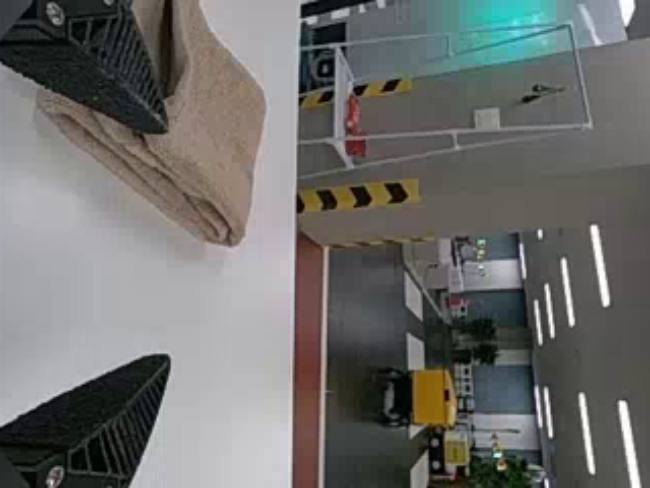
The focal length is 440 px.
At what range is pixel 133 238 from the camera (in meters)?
0.351

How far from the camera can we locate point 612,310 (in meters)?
5.517

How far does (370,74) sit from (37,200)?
2.506 meters

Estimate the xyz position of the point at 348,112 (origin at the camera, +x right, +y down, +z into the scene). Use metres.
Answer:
(0.119, -0.662, 2.224)

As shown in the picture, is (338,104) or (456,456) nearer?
(338,104)

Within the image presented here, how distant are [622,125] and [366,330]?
9.513 feet

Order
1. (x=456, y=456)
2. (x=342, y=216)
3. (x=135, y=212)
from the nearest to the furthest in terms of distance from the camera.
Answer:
1. (x=135, y=212)
2. (x=342, y=216)
3. (x=456, y=456)

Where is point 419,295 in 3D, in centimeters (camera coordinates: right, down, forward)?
(181.4, 99.4, 840.1)

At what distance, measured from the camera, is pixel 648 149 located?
6.266 ft

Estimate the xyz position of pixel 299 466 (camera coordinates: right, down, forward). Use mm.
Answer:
(-146, 1291, 2559)

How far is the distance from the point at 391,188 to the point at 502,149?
585 millimetres

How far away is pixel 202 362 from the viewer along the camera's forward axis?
41.2 cm

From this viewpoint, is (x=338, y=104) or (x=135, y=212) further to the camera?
(x=338, y=104)

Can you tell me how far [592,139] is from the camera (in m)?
2.014

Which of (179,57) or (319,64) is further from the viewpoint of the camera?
(319,64)

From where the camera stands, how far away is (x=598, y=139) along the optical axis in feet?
6.574

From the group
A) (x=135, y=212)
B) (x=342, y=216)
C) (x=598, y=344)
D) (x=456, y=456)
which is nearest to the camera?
(x=135, y=212)

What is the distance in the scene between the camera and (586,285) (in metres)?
6.716

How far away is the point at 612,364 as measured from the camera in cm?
569.1

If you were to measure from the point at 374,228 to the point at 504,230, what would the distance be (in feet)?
2.701

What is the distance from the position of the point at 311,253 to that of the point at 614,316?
4542mm

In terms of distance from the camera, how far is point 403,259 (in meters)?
6.813

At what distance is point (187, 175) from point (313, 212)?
2178 millimetres
